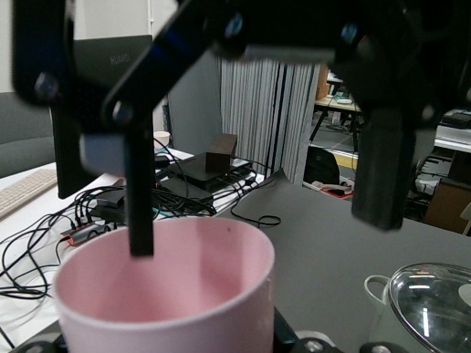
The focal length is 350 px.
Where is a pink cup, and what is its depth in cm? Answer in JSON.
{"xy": [171, 327], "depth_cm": 8.2}
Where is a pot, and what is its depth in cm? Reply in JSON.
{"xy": [436, 308], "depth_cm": 49.5}
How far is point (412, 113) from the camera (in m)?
0.13
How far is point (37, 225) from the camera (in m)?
0.93
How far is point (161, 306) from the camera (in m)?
0.14
